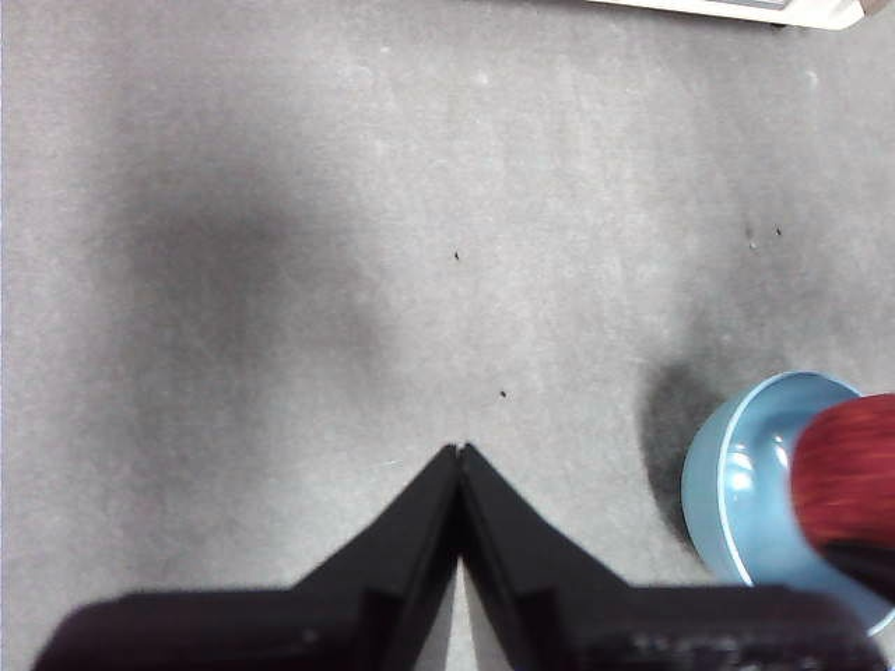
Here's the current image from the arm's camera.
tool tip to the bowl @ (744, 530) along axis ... 6.4 in.
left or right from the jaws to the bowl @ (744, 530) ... Right.
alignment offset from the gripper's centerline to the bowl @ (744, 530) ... Right 5.9 in and down 5.5 in.
